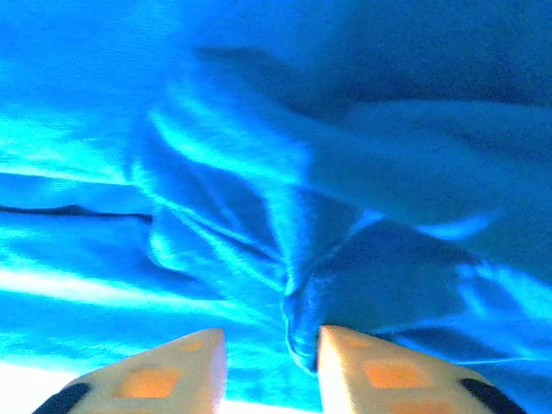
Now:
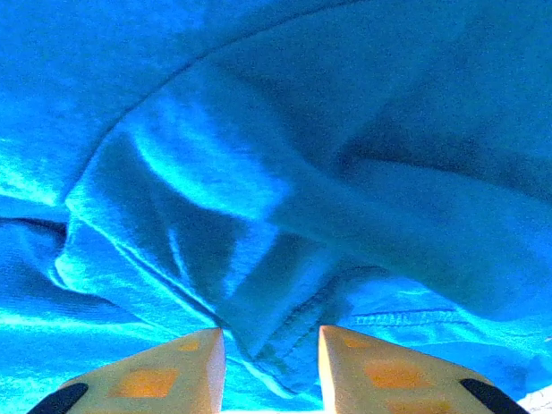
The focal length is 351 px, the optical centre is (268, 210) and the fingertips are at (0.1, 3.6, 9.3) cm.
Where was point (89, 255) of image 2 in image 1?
[171, 232]
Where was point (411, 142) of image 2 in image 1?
[421, 74]
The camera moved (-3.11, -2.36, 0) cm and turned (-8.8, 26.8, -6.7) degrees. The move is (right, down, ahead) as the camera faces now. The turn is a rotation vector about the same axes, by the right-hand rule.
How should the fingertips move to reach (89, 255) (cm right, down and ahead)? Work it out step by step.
Match in image 1: (171, 232)
Lens distortion: small
Corrected for the turn = (171, 232) rotated by (8.8, -26.8, 6.7) degrees = (-51, 149)
Disparity in x = -51 - 89 = -140 px
Pixels from centre = -51 - 268 = -319 px
Depth = (focal length · move right - pixels from centre · move ahead) / disparity = (351 · (-3.11) - (-319) · 0) / (-140) = (-1091.61 - 0) / (-140) = -1091.61 / (-140) = 7.8 cm
Right of the camera = (x - centre x) · depth / focal length = (89 - 268) · 7.8 / 351 = -4.0 cm
Down from the camera = (y - centre y) · depth / focal length = (255 - 210) · 7.8 / 351 = 1.0 cm
Offset = (right, down, depth) - fingertips = (-4.0, 1.0, 7.8) - (0.1, 3.6, 9.3) = (-4.1, -2.6, -1.5) cm
Would the fingertips close on that exact spot? no
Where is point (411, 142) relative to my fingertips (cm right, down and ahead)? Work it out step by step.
Match in image 1: (421, 74)
Lens distortion: small
Corrected for the turn = (421, 74) rotated by (8.8, -26.8, 6.7) degrees = (269, 33)
Disparity in x = 269 - 411 = -142 px
Pixels from centre = 269 - 268 = 1 px
Depth = (focal length · move right - pixels from centre · move ahead) / disparity = (351 · (-3.11) - 1 · 0) / (-142) = (-1091.61 - 0) / (-142) = -1091.61 / (-142) = 7.7 cm
Right of the camera = (x - centre x) · depth / focal length = (411 - 268) · 7.7 / 351 = 3.1 cm
Down from the camera = (y - centre y) · depth / focal length = (142 - 210) · 7.7 / 351 = -1.5 cm
Offset = (right, down, depth) - fingertips = (3.1, -1.5, 7.7) - (0.1, 3.6, 9.3) = (3.0, -5.1, -1.6) cm
Would the fingertips close on that exact spot? no
